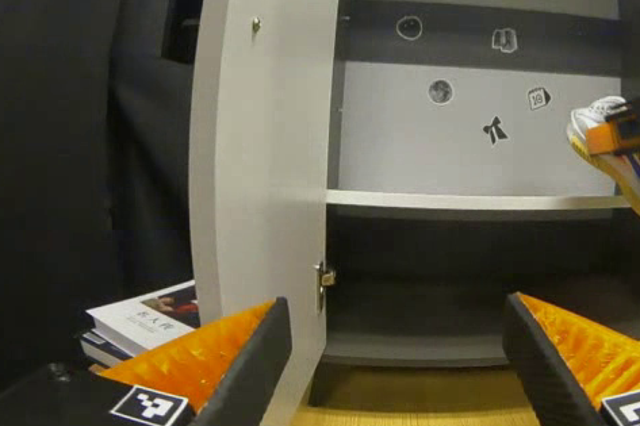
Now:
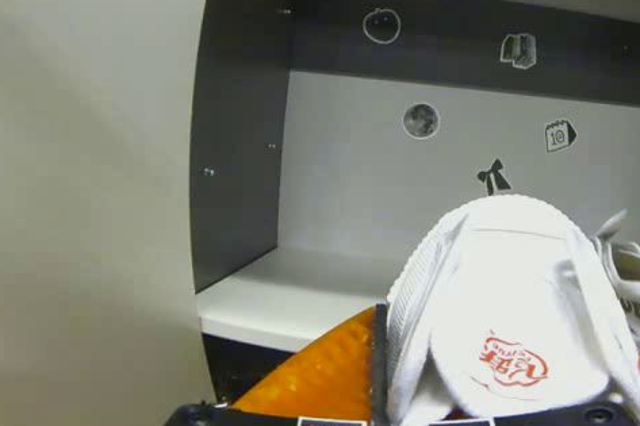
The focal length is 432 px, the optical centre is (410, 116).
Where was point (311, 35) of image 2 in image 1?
[361, 37]
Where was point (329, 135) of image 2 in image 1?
[377, 105]
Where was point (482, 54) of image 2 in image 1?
[479, 44]
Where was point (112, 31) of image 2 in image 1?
[312, 2]
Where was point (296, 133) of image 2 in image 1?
[353, 104]
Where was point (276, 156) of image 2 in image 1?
[340, 120]
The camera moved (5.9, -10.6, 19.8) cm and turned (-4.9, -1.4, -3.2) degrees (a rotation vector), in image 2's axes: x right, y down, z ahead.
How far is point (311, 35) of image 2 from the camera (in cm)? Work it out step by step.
In image 1: (361, 37)
Lens distortion: too large to triangulate
Estimated depth: about 47.0 cm
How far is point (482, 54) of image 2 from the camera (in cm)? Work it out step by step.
In image 1: (479, 44)
Lens distortion: too large to triangulate
Estimated depth: about 47.3 cm
